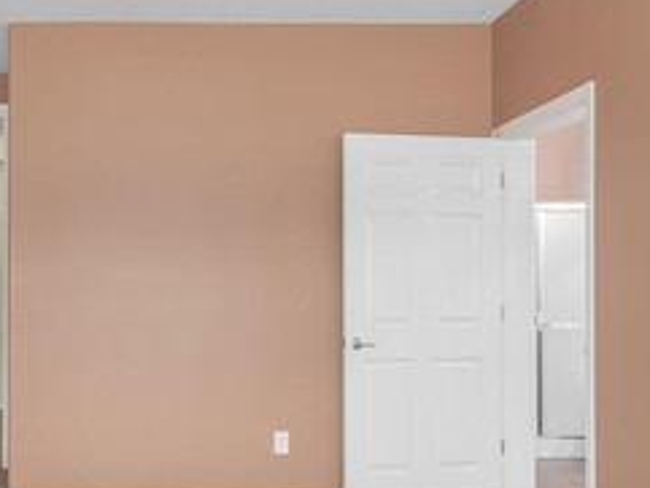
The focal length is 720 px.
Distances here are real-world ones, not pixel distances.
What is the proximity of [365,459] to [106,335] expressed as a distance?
1573mm

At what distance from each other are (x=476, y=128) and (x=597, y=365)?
163 cm

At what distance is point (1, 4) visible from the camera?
11.8 ft

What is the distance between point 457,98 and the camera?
447 cm

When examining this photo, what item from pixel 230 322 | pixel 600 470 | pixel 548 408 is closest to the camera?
pixel 600 470

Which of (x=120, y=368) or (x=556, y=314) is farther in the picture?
(x=556, y=314)

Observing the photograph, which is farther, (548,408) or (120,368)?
(548,408)

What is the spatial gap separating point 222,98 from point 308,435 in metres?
1.96

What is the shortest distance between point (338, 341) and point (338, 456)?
2.14ft

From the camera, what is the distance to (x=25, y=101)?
3.84 metres

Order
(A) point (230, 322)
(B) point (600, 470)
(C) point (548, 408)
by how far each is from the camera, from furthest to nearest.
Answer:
(C) point (548, 408)
(A) point (230, 322)
(B) point (600, 470)

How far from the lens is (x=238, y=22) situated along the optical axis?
4.16 metres

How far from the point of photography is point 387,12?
4213 millimetres

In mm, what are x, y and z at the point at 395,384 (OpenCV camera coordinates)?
(341, 779, 4063)

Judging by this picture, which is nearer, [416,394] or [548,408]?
[416,394]

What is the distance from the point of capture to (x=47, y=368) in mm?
3730

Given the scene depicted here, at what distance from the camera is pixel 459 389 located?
4171 mm

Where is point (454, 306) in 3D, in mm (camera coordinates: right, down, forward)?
(654, 359, 4194)

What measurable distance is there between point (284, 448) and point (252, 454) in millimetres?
185

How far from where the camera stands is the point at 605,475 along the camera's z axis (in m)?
3.34

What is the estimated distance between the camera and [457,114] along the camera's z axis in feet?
14.6

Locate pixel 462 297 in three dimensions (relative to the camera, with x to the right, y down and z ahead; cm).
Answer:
(70, 32, 421)

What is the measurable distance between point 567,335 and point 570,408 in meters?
0.53
